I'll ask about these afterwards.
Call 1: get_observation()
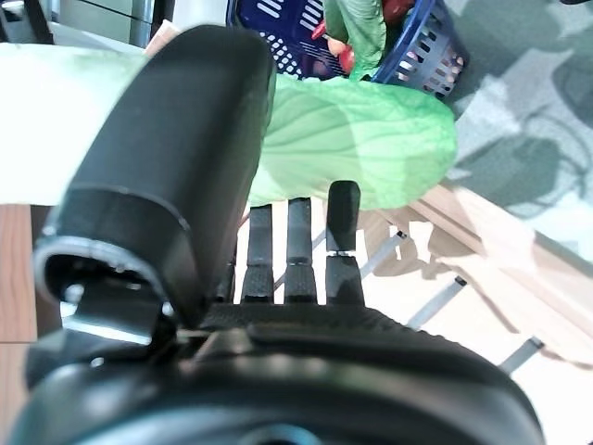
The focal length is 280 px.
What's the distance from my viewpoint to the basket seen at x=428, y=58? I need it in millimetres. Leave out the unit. 422
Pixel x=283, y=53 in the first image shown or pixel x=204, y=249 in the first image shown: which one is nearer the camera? pixel x=204, y=249 in the first image shown
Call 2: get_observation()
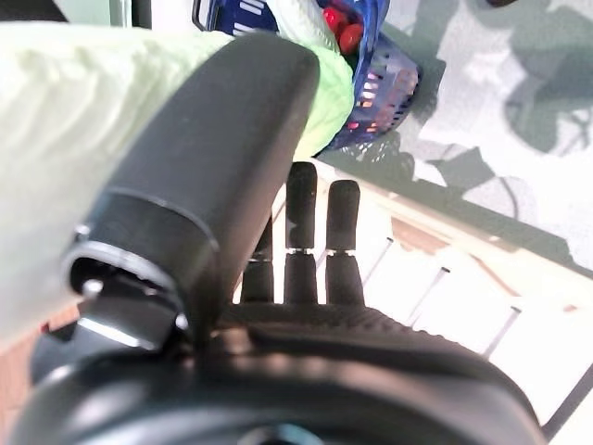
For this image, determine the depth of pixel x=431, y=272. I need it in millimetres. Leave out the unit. 344
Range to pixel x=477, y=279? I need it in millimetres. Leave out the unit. 309
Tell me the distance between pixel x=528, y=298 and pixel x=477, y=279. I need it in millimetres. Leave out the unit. 45
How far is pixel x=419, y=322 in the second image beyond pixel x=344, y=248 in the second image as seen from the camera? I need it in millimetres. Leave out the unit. 226
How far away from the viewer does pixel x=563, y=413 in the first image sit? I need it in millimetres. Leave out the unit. 219
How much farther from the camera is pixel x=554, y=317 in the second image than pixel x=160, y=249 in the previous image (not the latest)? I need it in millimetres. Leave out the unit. 215
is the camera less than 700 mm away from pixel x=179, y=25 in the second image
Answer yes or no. no
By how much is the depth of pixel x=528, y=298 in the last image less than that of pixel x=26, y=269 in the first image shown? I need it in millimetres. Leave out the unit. 92
